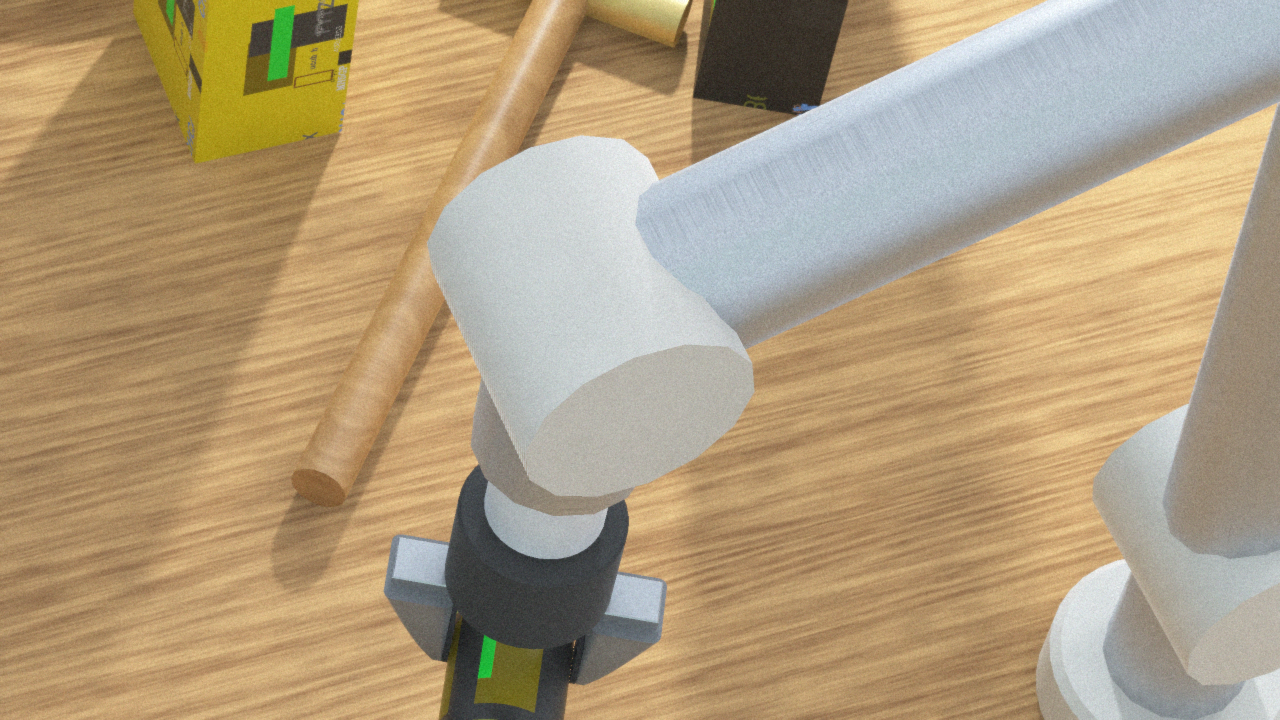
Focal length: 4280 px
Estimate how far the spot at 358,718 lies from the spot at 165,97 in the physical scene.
0.33 m
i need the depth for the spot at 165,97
1.93 m
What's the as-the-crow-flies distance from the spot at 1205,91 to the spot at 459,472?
0.55 m
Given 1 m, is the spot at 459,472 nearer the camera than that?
no
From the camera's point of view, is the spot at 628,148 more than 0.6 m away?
yes
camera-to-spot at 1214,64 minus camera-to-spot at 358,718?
-0.39 m
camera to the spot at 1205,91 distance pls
1.37 m
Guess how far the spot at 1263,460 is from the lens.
1.61 m
